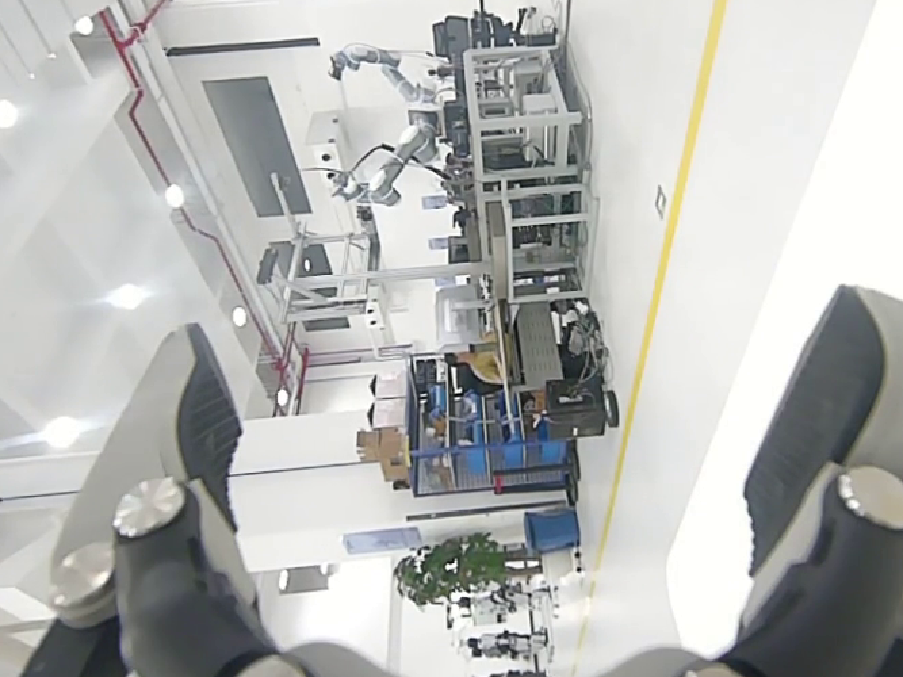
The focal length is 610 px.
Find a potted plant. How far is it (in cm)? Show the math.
Pixel: (467, 562)
Endpoints: (397, 587), (504, 549)
Span in the image = sqrt((504 - 397)^2 + (587 - 549)^2) = 114 px
Physical span ≈ 112.0 cm
Distance = focal length * physical span / span in the image = 610 * 112.0 / 114 = 599.3 cm
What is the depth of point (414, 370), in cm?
577.7
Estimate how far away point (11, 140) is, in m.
5.03
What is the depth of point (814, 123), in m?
1.56
